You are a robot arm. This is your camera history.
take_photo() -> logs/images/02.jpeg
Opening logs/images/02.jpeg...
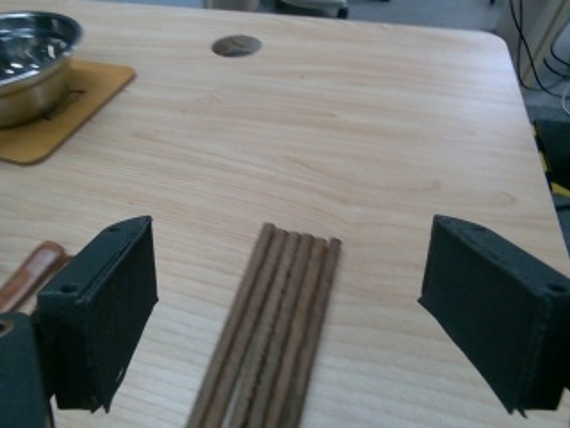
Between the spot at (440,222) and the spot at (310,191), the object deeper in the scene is the spot at (310,191).
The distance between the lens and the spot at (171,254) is 20.7 centimeters.
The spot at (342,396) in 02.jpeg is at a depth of 16.1 centimeters.
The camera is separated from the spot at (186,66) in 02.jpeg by 34.8 centimeters.
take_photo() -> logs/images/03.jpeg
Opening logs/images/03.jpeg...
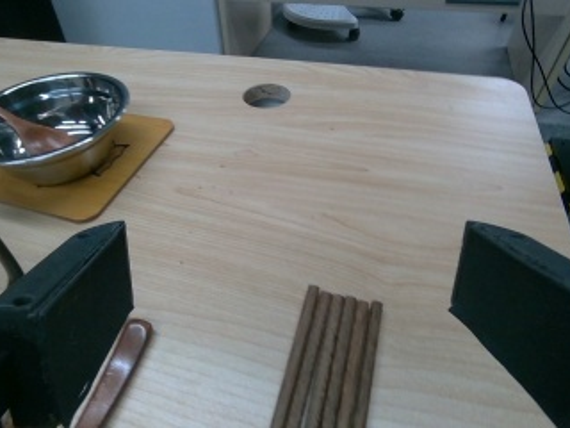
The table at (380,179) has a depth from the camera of 30.8 centimeters.
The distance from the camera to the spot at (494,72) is 166.7 centimeters.
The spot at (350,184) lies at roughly 30.4 centimeters from the camera.
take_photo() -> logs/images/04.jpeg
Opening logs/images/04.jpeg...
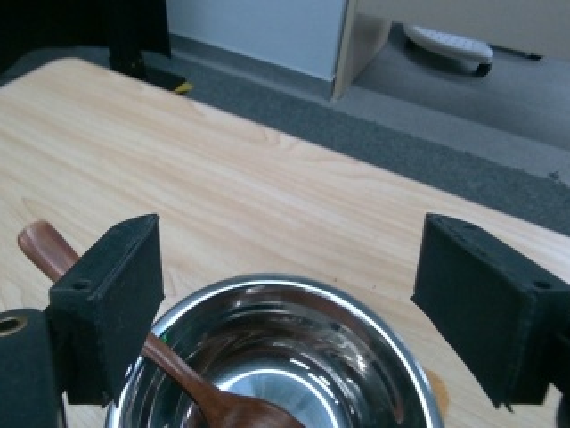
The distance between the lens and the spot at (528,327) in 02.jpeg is 6.8 centimeters.
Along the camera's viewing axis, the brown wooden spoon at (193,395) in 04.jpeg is 16.5 centimeters out.
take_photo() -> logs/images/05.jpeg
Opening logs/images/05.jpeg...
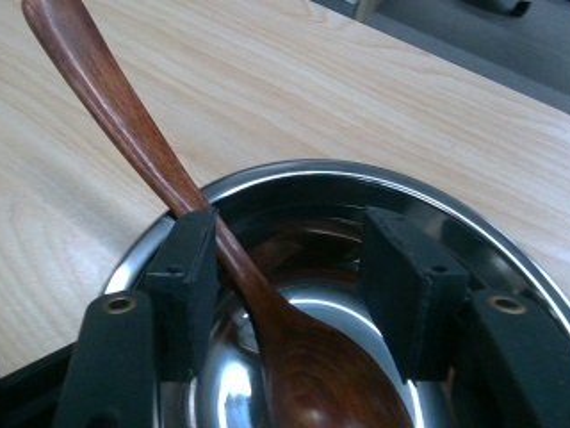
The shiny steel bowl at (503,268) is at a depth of 12.3 centimeters.
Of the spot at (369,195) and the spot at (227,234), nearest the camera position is the spot at (227,234).
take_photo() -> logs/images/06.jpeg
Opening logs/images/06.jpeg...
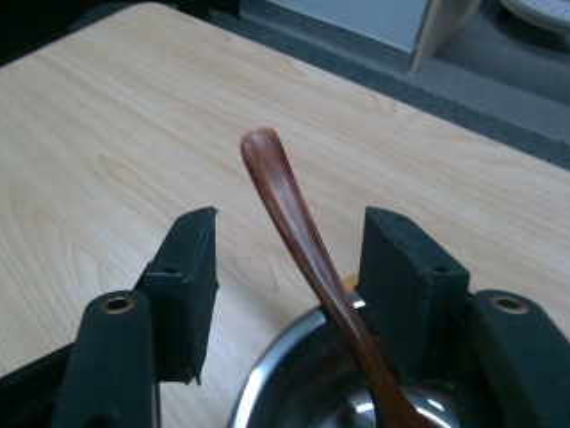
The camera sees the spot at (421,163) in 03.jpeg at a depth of 32.1 centimeters.
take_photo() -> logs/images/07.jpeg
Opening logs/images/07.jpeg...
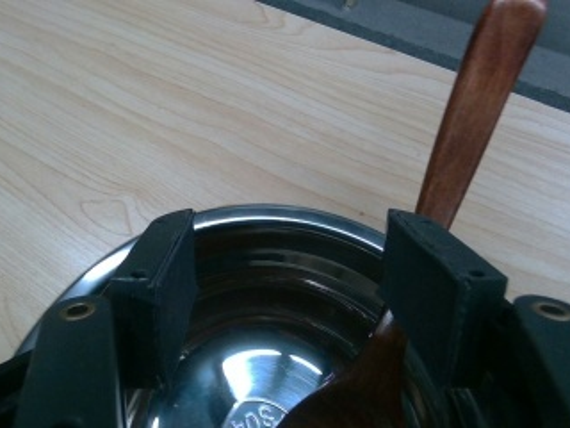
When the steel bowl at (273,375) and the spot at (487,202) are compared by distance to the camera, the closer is the steel bowl at (273,375).
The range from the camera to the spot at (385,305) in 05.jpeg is 9.0 centimeters.
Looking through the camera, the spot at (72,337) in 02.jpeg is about 6.1 centimeters away.
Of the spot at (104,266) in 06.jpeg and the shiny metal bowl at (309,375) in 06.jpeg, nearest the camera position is the shiny metal bowl at (309,375) in 06.jpeg.
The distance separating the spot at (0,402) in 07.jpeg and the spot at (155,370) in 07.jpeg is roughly 2.4 centimeters.
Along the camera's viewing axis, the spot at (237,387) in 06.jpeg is 17.3 centimeters out.
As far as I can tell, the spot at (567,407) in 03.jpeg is 6.9 centimeters from the camera.
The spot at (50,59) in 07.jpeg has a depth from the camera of 22.4 centimeters.
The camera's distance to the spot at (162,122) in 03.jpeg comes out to 36.4 centimeters.
